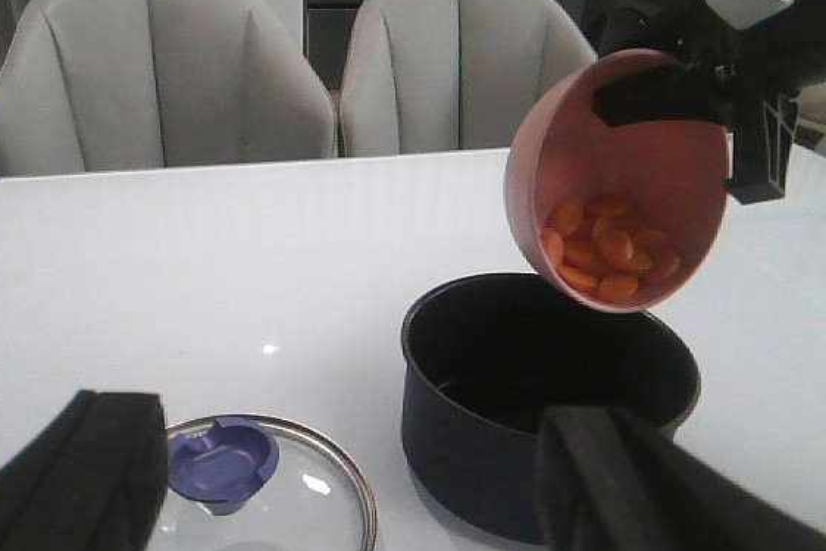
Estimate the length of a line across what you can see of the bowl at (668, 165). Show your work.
Physical size ≈ 12.9 cm
Edge pixels: (550, 92), (688, 278)
Apparent size = sqrt((688 - 550)^2 + (278 - 92)^2) = 232 px
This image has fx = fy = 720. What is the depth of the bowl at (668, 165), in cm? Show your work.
Depth = focal length * physical size / apparent size = 720 * 12.9 / 232 = 40.0 cm
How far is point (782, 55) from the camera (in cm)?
33.8
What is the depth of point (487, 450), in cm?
38.1
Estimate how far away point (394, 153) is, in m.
1.179
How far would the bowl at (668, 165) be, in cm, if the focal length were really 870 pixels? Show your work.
Depth = focal length * physical size / apparent size = 870 * 12.9 / 232 = 48.4 cm
